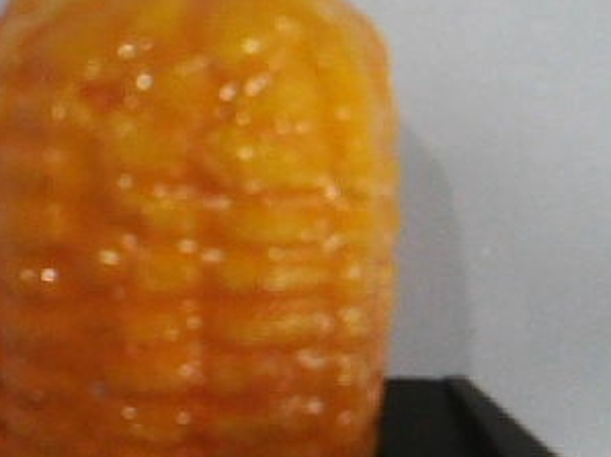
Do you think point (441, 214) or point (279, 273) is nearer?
point (279, 273)

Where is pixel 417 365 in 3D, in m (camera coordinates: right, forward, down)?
(0.014, 0.133, 0.017)

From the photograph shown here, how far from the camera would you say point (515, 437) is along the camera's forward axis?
0.330 feet

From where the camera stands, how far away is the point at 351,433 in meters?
0.089

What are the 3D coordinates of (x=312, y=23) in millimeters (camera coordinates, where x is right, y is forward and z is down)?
(1, 83, -17)

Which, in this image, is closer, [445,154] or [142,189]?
[142,189]

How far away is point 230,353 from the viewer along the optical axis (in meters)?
0.082

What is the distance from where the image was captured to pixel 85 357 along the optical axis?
0.080 meters

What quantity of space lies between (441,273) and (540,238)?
0.013 m

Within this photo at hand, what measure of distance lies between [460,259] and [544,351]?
0.016 metres

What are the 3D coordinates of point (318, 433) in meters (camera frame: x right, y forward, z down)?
(0.001, 0.086, 0.017)

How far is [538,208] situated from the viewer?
13.1 cm

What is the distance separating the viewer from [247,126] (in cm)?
7.8

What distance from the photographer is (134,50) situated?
0.254 ft

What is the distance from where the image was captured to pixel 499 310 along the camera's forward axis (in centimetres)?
13.3

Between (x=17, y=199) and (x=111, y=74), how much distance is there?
13 millimetres

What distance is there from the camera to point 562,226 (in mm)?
132

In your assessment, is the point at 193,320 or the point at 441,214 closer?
the point at 193,320

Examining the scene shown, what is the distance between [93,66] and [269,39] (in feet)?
0.047
